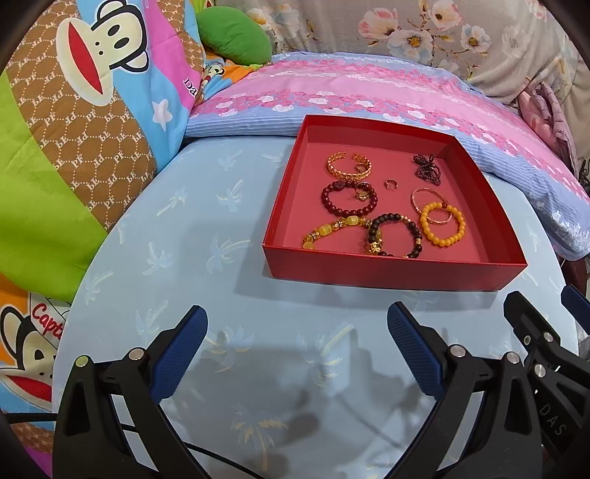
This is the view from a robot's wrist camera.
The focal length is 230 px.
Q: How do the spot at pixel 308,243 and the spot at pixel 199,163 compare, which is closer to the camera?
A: spot at pixel 308,243
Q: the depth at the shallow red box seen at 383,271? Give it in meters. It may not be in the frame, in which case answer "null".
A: 0.158
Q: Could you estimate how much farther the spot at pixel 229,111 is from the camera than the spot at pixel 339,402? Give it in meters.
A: 0.241
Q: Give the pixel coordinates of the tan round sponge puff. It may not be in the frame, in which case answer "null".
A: null
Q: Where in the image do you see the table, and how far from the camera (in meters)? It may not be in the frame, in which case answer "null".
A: 207,235, 0.233 m
